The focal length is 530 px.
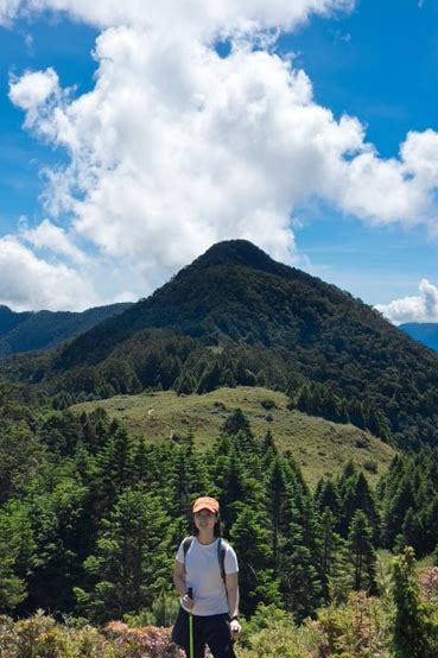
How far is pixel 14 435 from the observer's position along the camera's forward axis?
171 ft

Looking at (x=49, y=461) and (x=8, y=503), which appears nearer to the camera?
(x=8, y=503)

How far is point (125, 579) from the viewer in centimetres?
2914

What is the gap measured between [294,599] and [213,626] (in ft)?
126

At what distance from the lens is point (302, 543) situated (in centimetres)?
4529

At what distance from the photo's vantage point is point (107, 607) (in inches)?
1152

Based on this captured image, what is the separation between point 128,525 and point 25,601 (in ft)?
45.7

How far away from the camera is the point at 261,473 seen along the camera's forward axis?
5279 centimetres

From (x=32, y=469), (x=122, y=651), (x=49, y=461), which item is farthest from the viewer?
(x=49, y=461)

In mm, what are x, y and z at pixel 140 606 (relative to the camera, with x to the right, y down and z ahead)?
(-4160, 14778, 27888)

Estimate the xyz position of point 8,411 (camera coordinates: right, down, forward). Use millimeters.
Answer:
(-21907, 8746, 55544)

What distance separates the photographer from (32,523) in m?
38.7

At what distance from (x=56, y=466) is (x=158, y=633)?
177 ft

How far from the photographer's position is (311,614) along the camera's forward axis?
133ft

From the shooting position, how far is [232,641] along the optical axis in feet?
21.9

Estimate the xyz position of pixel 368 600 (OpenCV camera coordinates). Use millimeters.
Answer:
(3078, 5609, 10773)

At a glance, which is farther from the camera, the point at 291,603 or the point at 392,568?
the point at 291,603

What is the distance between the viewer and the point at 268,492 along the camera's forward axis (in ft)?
151

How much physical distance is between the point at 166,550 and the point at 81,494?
26.7ft

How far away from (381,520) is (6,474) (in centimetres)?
4637

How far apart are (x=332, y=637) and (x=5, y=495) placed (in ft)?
156

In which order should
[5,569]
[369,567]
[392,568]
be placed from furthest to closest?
[369,567] > [5,569] > [392,568]

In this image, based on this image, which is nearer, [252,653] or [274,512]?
[252,653]
